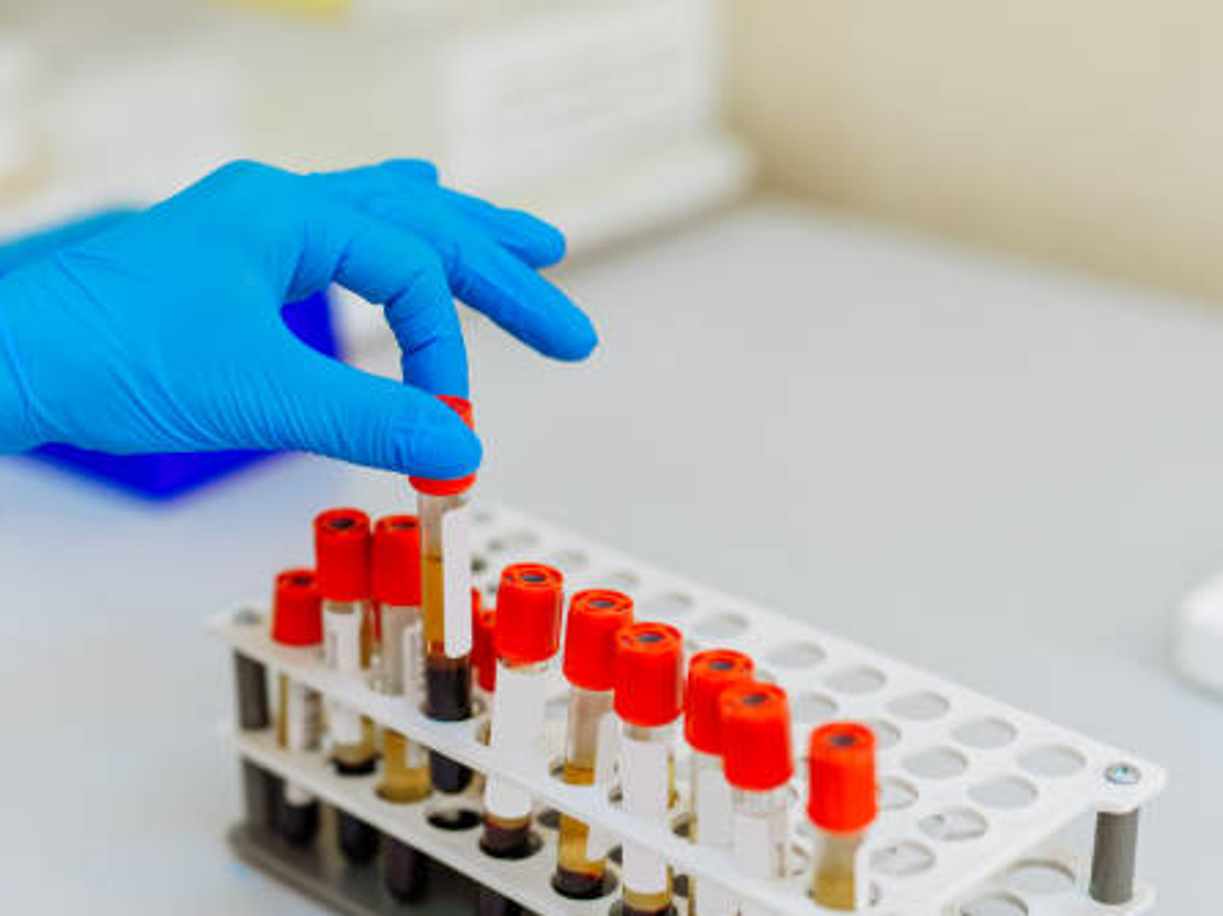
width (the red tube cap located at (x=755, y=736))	0.6 in
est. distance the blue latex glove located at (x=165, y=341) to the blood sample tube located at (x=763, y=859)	7.7 in
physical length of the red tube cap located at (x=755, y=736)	0.9 in
